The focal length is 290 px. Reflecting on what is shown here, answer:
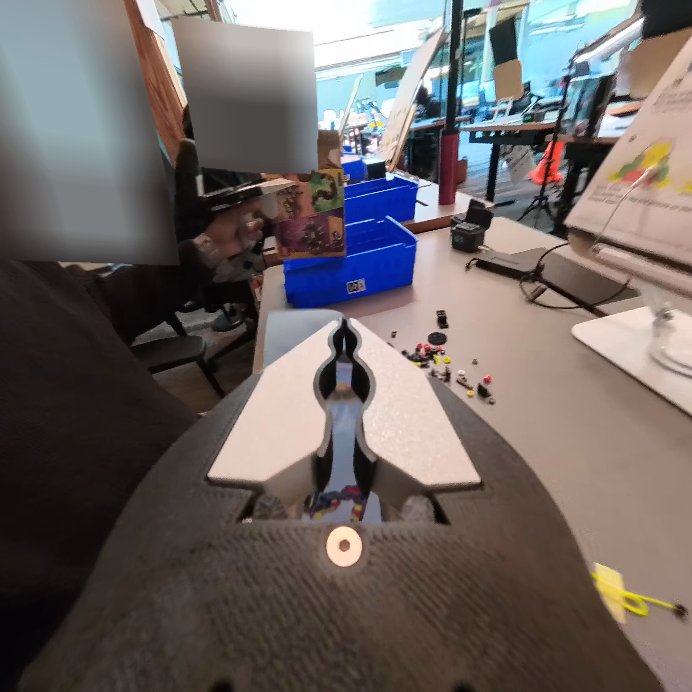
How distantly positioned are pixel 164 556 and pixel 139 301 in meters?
0.569

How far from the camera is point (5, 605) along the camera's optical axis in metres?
0.194

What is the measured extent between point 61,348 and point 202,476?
1.110 ft

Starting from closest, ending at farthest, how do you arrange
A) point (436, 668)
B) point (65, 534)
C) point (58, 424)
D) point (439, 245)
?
1. point (436, 668)
2. point (65, 534)
3. point (58, 424)
4. point (439, 245)

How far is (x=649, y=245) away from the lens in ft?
1.041

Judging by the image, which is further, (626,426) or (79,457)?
(626,426)

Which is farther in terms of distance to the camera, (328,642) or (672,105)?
(672,105)

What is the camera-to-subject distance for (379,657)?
39mm

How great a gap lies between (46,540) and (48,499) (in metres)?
0.029

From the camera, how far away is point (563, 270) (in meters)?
0.606

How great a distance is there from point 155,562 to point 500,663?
0.182ft

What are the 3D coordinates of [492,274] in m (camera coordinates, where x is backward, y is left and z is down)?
(-0.638, -0.321, -0.157)

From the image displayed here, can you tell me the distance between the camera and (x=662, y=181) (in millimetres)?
316

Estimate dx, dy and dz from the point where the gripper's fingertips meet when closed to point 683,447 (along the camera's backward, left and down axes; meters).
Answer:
(-0.146, -0.347, 0.118)

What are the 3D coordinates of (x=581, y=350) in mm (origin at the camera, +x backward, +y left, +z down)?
(-425, -345, 6)

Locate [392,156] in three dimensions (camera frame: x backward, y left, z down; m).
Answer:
(-1.193, -0.192, -0.778)

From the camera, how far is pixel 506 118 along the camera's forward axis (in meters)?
2.440

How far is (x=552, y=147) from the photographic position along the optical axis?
6.066 feet

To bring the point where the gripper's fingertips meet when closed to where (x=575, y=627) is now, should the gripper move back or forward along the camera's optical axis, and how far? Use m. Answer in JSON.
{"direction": "back", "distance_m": 0.111}

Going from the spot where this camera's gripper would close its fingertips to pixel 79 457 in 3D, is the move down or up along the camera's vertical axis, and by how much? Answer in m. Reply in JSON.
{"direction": "down", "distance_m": 0.114}

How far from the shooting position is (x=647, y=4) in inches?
48.15

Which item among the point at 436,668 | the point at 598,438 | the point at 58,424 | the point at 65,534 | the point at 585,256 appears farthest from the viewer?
the point at 585,256

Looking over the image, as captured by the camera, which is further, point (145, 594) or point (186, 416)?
point (186, 416)

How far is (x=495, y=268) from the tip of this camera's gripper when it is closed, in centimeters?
61.0

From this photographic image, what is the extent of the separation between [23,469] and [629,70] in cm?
247.8

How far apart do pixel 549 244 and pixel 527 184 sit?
3864mm

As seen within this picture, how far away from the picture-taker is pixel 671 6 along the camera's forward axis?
46.50 inches
